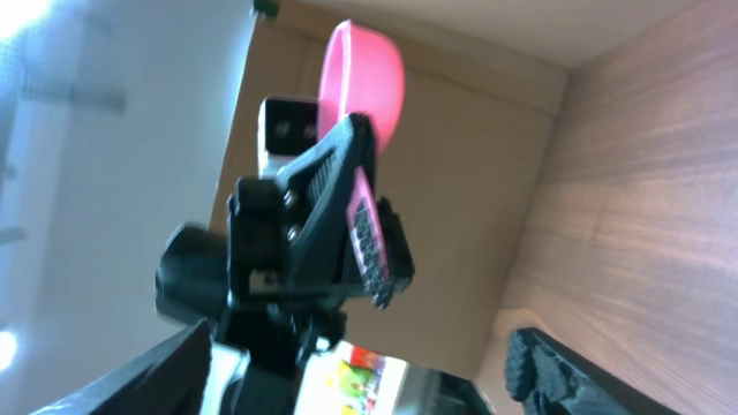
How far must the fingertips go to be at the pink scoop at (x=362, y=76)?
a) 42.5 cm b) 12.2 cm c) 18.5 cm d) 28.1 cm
b) 12.2 cm
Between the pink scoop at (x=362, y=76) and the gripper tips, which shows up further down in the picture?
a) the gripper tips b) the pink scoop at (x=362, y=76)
a) the gripper tips
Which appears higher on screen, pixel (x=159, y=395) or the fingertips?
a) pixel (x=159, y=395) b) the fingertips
b) the fingertips
